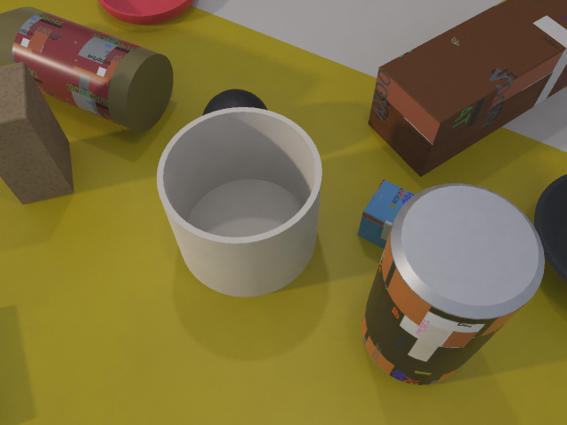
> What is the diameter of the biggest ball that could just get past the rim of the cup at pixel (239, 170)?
~9 centimetres.
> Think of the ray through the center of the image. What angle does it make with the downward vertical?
~31°.
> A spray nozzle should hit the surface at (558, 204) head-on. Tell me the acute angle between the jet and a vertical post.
~45°.
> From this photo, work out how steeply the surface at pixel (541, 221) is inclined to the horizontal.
~47°.
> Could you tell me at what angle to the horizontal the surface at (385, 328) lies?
~90°.
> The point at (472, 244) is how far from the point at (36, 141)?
~26 centimetres.
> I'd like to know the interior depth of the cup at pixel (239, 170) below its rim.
~7 centimetres.
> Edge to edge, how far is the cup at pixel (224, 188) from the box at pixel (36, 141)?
~8 centimetres.
